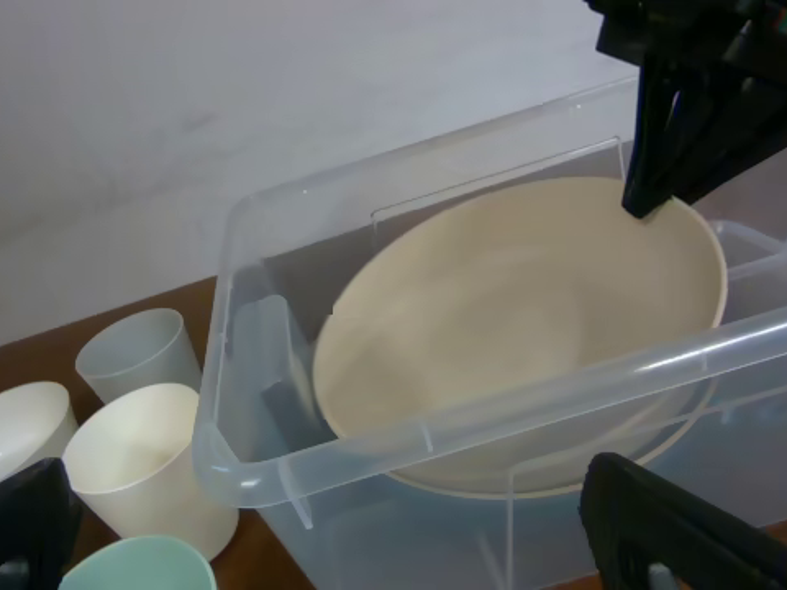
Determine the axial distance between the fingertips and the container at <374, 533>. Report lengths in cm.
6
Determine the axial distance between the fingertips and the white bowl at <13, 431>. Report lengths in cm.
26
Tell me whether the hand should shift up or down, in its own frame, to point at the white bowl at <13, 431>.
down
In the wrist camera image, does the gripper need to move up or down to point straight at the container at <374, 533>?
down
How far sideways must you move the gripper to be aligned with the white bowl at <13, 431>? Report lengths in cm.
26 to the left
